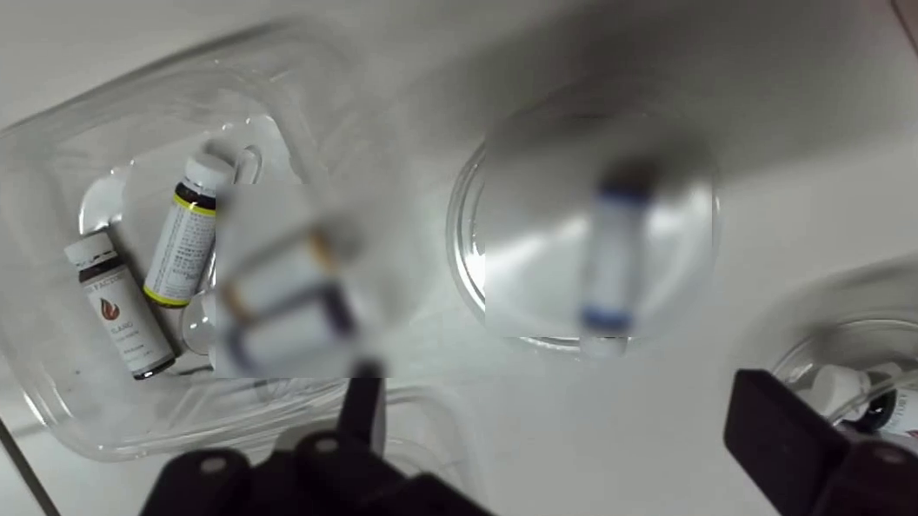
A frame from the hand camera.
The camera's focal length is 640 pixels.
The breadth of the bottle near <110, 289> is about 2.4cm.
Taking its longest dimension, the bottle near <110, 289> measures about 7.7cm.
